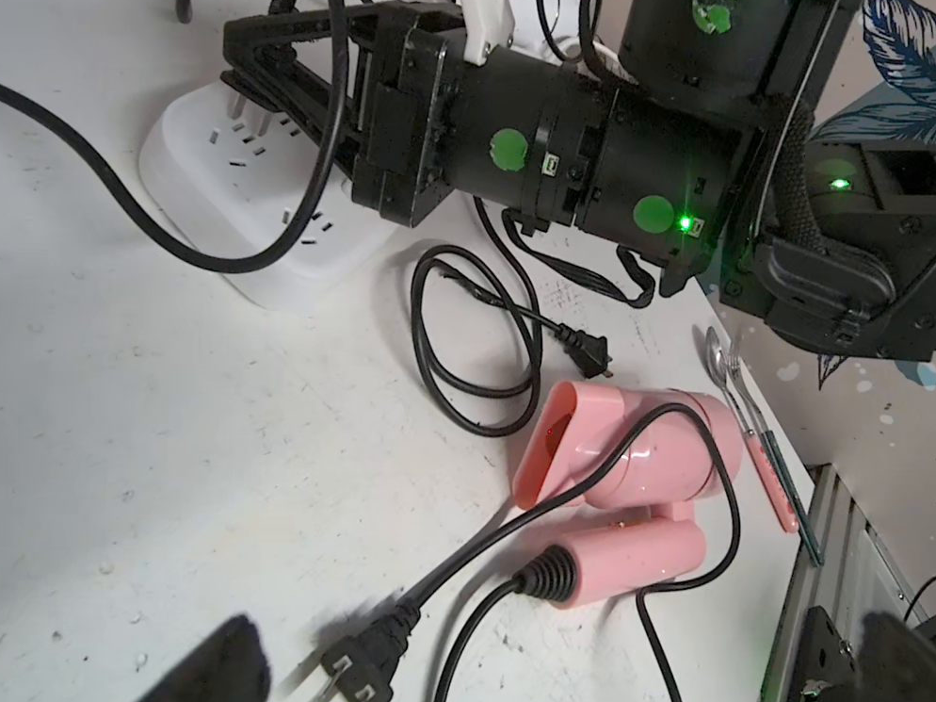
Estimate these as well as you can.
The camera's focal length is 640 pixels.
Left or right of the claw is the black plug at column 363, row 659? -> Left.
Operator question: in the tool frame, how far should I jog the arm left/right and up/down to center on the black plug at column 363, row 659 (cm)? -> Left by 7 cm, then down by 13 cm.
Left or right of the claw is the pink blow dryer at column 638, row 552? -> Right.
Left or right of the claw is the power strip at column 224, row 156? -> Left.
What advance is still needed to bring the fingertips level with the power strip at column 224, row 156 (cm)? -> Roughly 20 cm.
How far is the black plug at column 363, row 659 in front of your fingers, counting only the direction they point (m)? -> Roughly 0.09 m.
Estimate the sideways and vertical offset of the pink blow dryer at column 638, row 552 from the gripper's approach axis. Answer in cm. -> Right by 5 cm, then down by 19 cm.
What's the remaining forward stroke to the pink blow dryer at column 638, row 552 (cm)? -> Roughly 19 cm.
